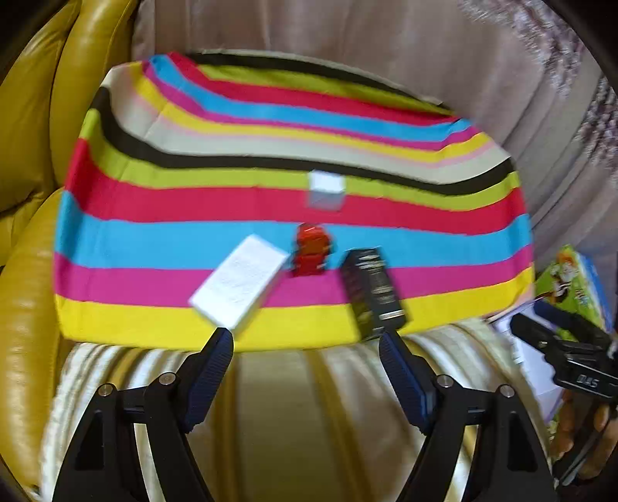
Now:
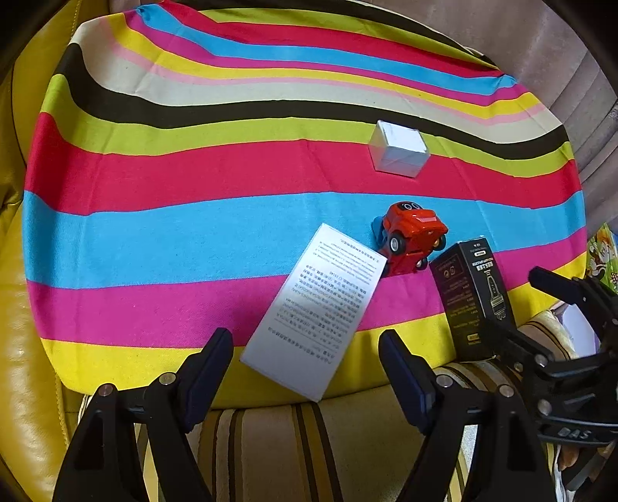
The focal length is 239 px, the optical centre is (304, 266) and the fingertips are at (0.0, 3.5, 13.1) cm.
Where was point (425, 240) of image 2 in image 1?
[315, 245]
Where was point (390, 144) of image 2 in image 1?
[312, 188]
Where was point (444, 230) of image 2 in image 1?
[328, 238]
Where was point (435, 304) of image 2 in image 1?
[340, 298]
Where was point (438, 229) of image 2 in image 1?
[323, 237]
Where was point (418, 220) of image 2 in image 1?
[308, 232]
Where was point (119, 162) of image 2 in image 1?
[131, 188]
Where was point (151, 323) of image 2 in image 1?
[137, 291]
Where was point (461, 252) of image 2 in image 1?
[350, 256]
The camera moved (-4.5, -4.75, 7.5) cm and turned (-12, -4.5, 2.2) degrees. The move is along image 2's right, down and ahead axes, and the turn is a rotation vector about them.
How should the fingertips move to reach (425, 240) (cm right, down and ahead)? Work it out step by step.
In image 1: (315, 245)
Lens distortion: too large to triangulate
Depth by eye ≈ 12.5 cm
Right of the camera ≈ 7.0 cm
Down from the camera ≈ -1.5 cm
From the fingertips = (right, down, depth) − fingertips = (7.0, -1.5, 12.5) − (0.0, 3.5, 13.1) = (7.0, -5.0, -0.6) cm
Would closing now pinch that exact spot? no
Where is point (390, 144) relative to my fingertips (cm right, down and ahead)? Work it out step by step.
In image 1: (312, 188)
Lens distortion: too large to triangulate
Depth by eye ≈ 17.0 cm
Right of the camera ≈ 7.1 cm
Down from the camera ≈ -10.2 cm
From the fingertips = (right, down, depth) − fingertips = (7.1, -10.2, 17.0) − (0.0, 3.5, 13.1) = (7.1, -13.7, 3.9) cm
Would closing now pinch that exact spot? no
